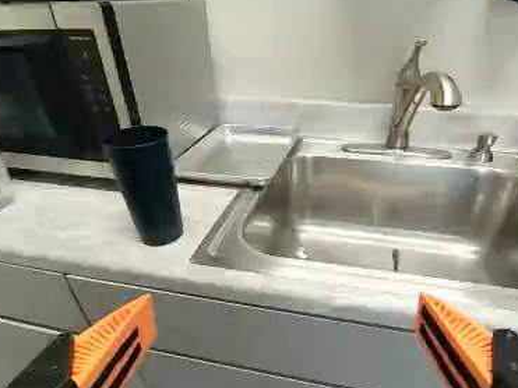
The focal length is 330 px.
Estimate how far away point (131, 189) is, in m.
0.47
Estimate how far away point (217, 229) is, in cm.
56.3
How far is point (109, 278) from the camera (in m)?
0.51
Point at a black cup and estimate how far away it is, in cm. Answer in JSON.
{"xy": [137, 151], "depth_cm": 43.1}
